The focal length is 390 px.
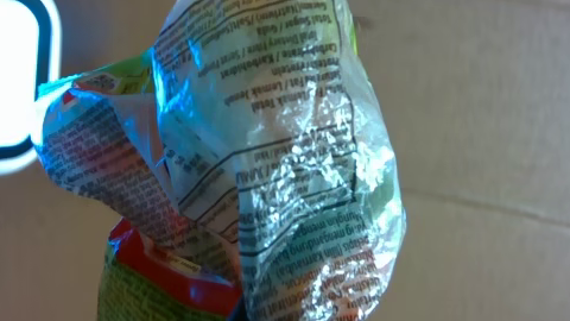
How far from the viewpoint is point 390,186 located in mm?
76

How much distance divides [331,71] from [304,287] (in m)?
0.039

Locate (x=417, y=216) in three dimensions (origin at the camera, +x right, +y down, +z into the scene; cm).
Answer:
(9.0, 3.8, 26.2)

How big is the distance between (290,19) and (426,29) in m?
0.185

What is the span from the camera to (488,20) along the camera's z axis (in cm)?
22.3

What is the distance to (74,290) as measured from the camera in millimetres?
307

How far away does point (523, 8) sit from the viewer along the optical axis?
218 mm

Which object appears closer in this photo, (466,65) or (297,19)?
(297,19)

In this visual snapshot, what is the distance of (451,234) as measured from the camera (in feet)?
0.863

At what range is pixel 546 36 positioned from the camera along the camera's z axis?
8.69 inches

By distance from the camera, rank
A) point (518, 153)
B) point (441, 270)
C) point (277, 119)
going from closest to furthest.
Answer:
point (277, 119) → point (518, 153) → point (441, 270)

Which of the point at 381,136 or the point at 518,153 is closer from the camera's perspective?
the point at 381,136

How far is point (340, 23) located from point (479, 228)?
23.3 cm

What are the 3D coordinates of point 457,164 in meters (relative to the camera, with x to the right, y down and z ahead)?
(0.112, 0.003, 0.249)

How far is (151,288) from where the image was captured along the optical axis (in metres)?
0.097

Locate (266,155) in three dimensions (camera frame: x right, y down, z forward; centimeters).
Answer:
(-0.3, -0.1, 6.9)

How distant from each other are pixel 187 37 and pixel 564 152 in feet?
0.835

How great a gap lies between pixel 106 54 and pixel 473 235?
0.896ft

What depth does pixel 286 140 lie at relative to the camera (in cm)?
6.9

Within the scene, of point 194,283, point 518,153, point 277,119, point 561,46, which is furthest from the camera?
point 518,153

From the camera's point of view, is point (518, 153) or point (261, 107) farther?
point (518, 153)

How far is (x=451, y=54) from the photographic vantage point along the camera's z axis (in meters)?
0.230
